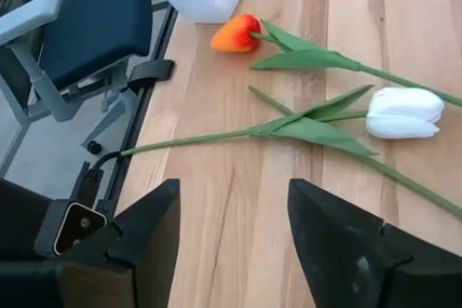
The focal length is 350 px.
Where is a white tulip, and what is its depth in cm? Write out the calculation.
Position in the image: (405, 112)
Opposite edges: (403, 138), (405, 87)
Size in pixels = √((405 − 403)² + (138 − 87)²) = 51 px
Real size ≈ 3.4 cm
Depth = focal length × real size / size in pixels = 350 × 3.4 / 51 = 23.3 cm
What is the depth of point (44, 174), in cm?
169.9
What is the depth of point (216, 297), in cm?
24.3
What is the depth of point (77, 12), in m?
1.25
